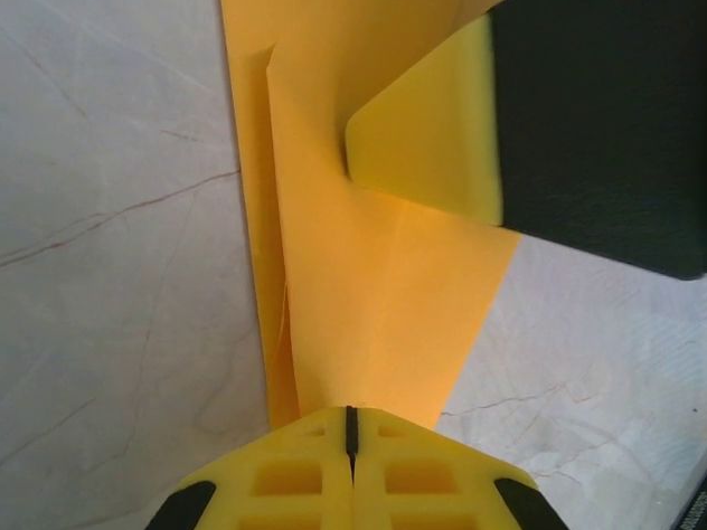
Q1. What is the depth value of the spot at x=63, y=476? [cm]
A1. Around 7.3 cm.

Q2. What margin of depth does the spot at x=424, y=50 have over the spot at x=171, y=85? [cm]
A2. Around 3.6 cm.

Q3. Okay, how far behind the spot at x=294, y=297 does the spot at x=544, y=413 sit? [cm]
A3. Around 7.6 cm.

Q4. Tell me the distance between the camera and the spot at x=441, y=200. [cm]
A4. Around 8.1 cm.

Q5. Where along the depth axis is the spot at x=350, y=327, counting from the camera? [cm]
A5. Around 10.8 cm.

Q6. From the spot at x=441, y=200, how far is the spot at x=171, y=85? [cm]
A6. Around 5.4 cm.

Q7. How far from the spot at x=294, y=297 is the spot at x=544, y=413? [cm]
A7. Around 12.7 cm.

